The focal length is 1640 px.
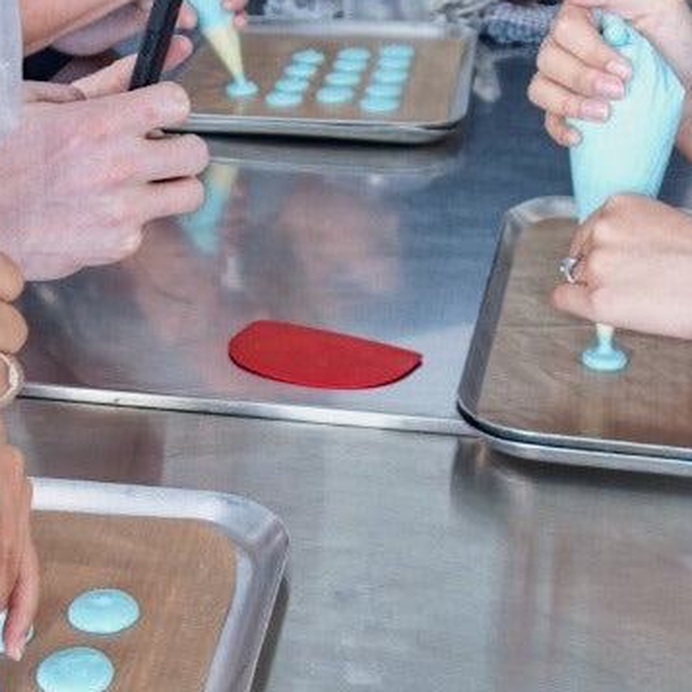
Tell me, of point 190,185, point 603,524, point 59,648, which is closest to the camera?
point 59,648

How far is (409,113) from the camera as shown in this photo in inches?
66.8

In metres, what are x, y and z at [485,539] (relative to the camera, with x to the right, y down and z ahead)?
(0.09, 0.12, 1.03)

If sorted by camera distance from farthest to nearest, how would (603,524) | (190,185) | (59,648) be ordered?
1. (190,185)
2. (603,524)
3. (59,648)

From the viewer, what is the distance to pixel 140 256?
1.45 m

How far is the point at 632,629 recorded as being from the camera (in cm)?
94

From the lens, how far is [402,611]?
948 millimetres

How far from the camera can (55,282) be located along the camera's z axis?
4.55ft

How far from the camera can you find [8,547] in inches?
34.1

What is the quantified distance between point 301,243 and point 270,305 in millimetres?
132

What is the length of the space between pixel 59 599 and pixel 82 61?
45.6 inches

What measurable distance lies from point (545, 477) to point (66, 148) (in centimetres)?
43

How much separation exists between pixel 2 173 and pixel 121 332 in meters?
0.17

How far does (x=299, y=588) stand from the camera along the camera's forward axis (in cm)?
97

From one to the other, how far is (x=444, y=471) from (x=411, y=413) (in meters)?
0.07

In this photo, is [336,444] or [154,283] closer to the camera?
[336,444]

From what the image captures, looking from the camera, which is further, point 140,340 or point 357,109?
point 357,109

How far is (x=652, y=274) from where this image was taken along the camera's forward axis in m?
1.12

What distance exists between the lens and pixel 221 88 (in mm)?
1778

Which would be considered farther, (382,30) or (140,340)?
(382,30)

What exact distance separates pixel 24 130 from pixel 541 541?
50 cm

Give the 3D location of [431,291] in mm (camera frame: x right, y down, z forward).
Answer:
(70, -45, 1371)

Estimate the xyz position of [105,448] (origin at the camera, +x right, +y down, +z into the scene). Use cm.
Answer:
(-17, 7, 112)
